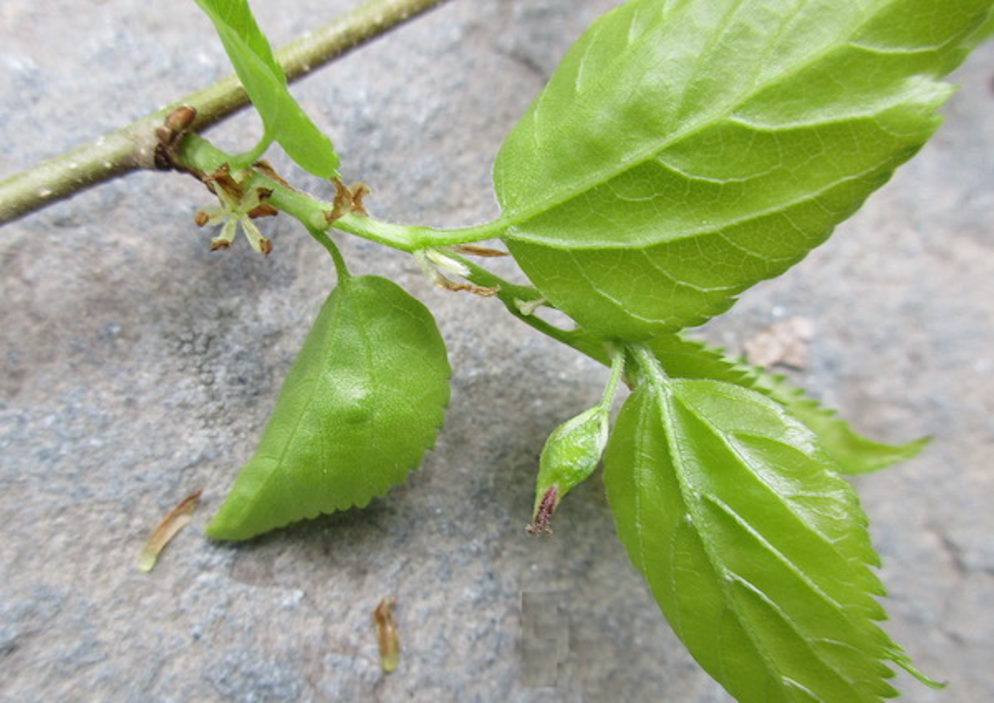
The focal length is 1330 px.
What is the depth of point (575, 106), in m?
0.084
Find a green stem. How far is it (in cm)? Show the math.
Location: (320, 208)
Opposite edges: (181, 158), (499, 234)
Size in pixels = sqrt((499 - 181)^2 + (234 - 158)^2) = 327 px
Physical size ≈ 2.2 cm
Distance from the camera = focal length * physical size / size in pixels = 1330 * 2.2 / 327 = 8.9 cm
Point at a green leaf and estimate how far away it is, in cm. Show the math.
Location: (787, 398)
Opposite edges: (655, 339), (910, 458)
Size in pixels = sqrt((910 - 655)^2 + (458 - 339)^2) = 281 px
Physical size ≈ 2.1 cm
Distance from the camera = focal length * physical size / size in pixels = 1330 * 2.1 / 281 = 9.9 cm
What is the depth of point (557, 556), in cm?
10.6
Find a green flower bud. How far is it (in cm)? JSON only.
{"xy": [567, 463], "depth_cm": 8.4}
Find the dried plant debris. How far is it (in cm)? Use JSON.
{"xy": [168, 531], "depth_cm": 9.7}
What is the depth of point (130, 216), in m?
0.104
